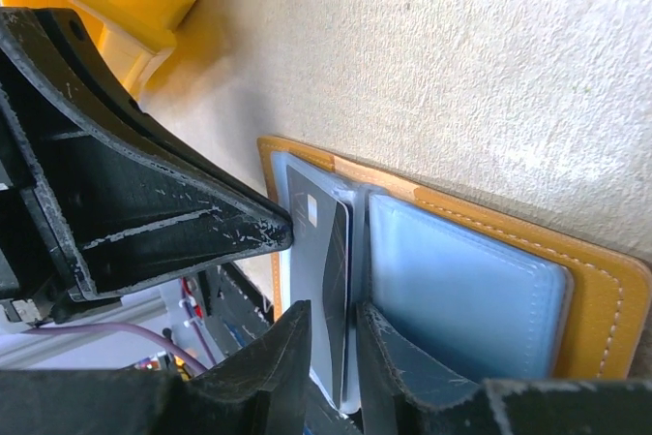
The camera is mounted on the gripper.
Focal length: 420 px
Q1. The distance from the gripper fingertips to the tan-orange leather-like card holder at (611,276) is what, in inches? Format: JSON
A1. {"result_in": 3.5}

